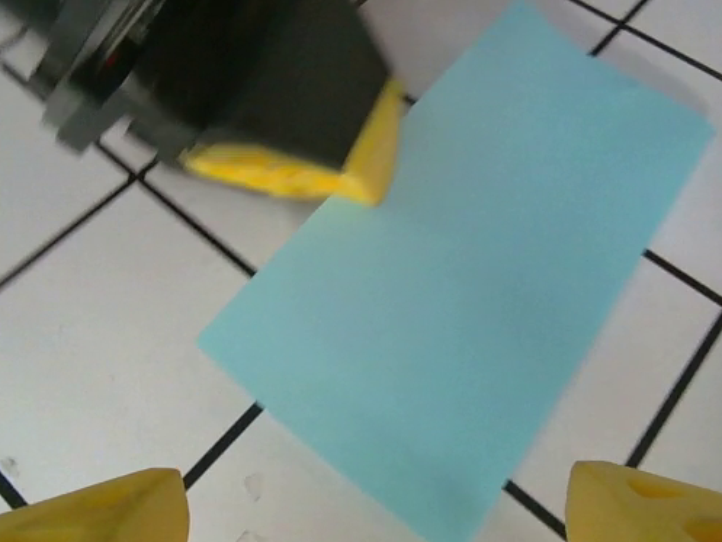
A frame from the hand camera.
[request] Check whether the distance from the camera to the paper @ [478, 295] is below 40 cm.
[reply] yep
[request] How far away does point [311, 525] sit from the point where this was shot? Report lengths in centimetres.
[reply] 16.6 cm.
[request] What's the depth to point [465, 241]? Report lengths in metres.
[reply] I'd say 0.210 m.
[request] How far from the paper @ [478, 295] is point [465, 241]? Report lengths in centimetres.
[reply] Around 2.2 cm.
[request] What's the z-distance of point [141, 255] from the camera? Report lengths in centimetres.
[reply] Maybe 20.7 cm.
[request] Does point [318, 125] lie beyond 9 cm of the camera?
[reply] yep
